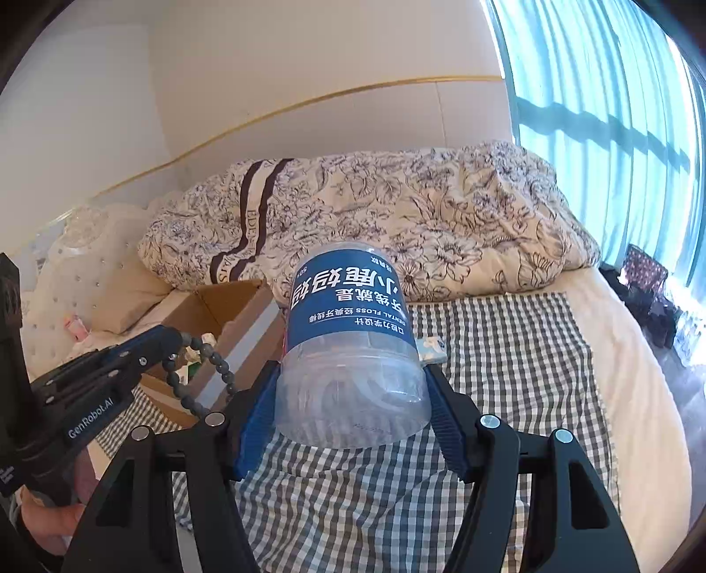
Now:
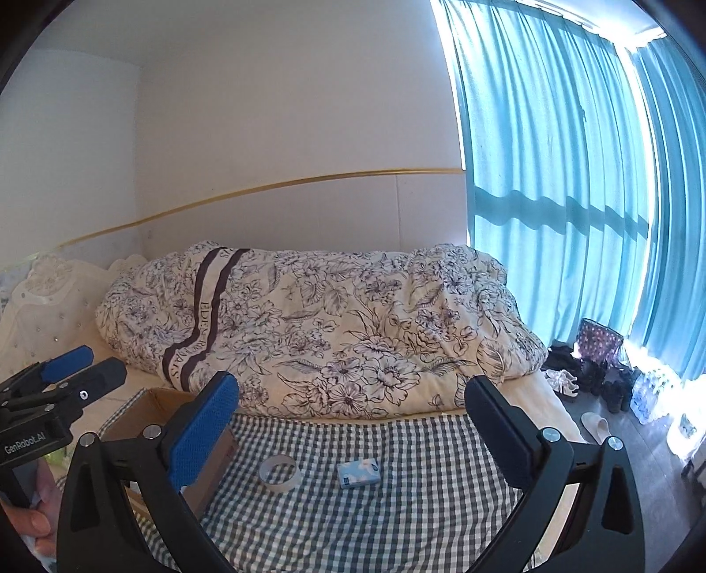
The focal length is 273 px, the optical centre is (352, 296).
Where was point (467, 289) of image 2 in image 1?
[519, 178]
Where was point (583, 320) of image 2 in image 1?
[629, 245]
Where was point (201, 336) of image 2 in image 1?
[250, 244]
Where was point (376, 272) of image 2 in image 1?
[426, 163]
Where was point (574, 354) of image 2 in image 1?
[621, 279]
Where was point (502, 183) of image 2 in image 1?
[543, 93]
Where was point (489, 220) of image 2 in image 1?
[534, 129]
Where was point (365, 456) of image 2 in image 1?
[429, 335]
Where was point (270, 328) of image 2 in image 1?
[322, 224]
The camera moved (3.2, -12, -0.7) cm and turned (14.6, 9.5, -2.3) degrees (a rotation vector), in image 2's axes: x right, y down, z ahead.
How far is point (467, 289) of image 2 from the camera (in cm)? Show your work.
Match in image 1: (519, 178)
Lens distortion: too large to triangulate
Depth: about 73.7 cm
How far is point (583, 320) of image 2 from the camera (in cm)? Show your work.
Match in image 1: (629, 245)
Lens distortion: too large to triangulate
Depth: about 134.8 cm
